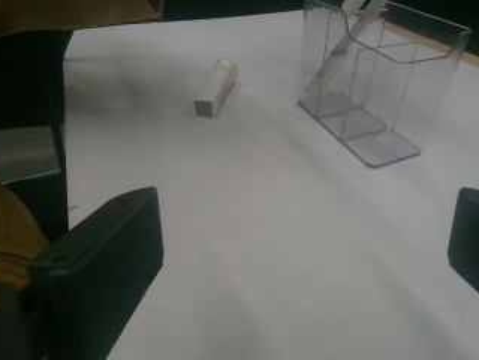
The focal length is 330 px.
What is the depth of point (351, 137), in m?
0.272
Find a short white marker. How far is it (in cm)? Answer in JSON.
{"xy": [210, 98], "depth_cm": 30.4}
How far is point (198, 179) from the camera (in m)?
0.245
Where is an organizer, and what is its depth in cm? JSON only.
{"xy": [382, 56], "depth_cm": 21.6}
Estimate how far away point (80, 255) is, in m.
0.057
